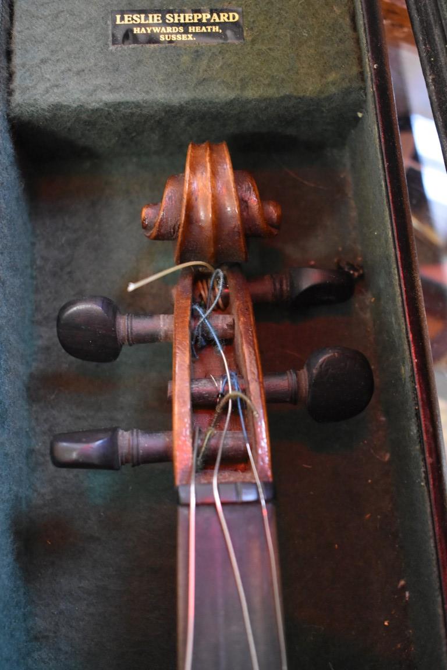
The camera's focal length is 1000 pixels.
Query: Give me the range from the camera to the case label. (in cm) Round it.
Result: 32
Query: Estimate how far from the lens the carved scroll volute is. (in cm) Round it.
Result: 28
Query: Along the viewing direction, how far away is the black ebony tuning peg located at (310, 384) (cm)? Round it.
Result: 29
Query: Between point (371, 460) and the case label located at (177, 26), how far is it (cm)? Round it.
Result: 15
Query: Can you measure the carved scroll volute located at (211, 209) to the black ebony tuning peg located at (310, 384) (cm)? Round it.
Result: 6
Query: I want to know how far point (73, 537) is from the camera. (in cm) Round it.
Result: 31
